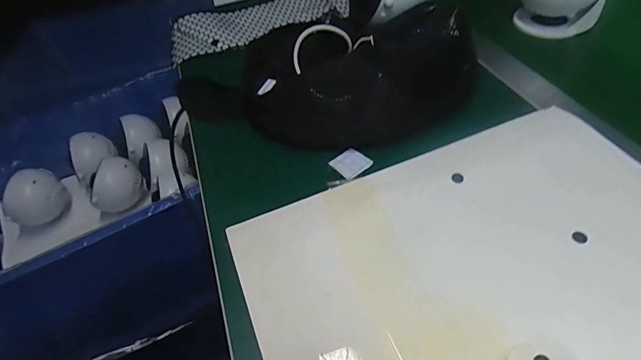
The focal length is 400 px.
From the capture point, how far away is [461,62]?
1.415ft

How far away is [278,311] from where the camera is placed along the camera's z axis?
1.475 feet

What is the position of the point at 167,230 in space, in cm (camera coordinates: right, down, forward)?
(-24.2, 8.0, 63.2)

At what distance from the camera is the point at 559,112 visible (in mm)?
398

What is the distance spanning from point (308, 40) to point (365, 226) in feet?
0.643

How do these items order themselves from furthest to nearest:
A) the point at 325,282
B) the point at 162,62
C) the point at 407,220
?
the point at 162,62 > the point at 325,282 > the point at 407,220

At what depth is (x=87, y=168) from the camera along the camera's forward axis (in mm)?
834

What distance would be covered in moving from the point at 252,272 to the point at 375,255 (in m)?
0.134

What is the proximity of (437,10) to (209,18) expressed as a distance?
0.337 m

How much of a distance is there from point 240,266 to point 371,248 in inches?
5.51

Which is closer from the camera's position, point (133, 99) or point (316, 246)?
point (316, 246)

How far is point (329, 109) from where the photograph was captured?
1.327 ft

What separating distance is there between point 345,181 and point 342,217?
42 millimetres

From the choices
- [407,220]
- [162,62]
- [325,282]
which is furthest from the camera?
[162,62]

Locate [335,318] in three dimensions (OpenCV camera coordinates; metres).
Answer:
(0.018, 0.162, 0.466)

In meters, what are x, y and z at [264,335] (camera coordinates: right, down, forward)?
(-0.064, 0.179, 0.458)

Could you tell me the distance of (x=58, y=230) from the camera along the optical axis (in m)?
0.833

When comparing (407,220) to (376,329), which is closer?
(407,220)

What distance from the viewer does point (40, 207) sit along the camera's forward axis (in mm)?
814

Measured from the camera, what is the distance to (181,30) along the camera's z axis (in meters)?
0.599

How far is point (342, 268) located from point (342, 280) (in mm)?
17

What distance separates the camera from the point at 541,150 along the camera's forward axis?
0.361 meters

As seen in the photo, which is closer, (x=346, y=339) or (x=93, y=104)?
(x=346, y=339)
